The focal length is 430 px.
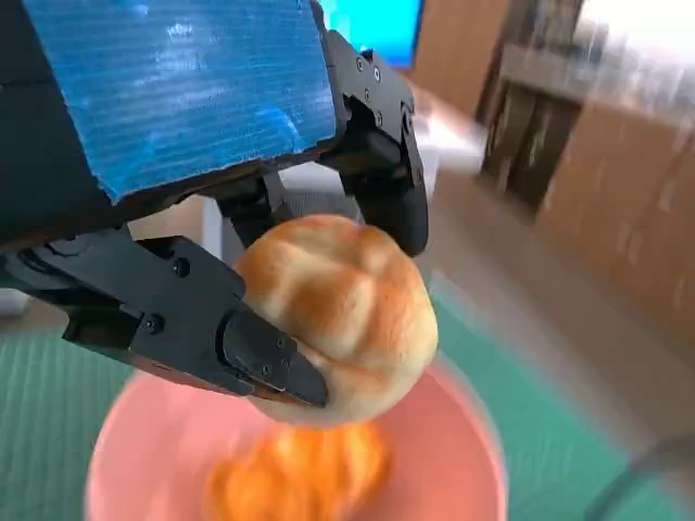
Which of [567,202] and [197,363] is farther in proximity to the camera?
[567,202]

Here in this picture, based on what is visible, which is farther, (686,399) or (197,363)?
(686,399)

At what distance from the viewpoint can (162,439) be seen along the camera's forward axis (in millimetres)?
224

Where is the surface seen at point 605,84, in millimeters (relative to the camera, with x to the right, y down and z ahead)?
(1382, -955, 2246)

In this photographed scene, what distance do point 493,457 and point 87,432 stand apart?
0.890ft

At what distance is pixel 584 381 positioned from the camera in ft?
4.931

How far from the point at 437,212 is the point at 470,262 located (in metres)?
0.625

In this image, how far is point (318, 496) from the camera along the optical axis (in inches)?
8.83

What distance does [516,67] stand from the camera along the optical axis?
280.7cm

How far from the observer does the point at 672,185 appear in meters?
1.775

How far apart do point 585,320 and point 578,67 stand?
4.955ft

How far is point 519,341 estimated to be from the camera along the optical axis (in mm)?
1659

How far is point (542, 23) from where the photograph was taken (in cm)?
264.6

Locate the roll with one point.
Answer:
(339, 315)

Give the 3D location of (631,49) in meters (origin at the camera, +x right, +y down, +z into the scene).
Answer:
(1.453, -1.090, 2.147)

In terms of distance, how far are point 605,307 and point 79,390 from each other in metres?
2.158

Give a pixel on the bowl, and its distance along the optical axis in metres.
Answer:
[478,457], 0.219 metres

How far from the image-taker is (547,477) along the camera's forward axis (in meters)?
0.326

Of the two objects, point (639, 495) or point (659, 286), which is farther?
point (659, 286)
